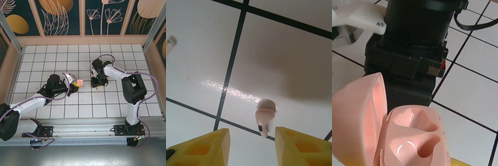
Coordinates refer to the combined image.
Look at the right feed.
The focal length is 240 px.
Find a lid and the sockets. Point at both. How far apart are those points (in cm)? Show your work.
Lid: at (354, 124), depth ≈ 6.2 cm
Sockets: at (416, 148), depth ≈ 7.8 cm
Difference across the image ≈ 2.0 cm
Depth difference = 7.8 - 6.2 = 1.6 cm
Total distance = √(difference across the image² + depth difference²) = √(2.0² + 1.6²) = 2.6 cm
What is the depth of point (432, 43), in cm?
19.9
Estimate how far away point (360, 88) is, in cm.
7.5
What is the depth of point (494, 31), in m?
0.495
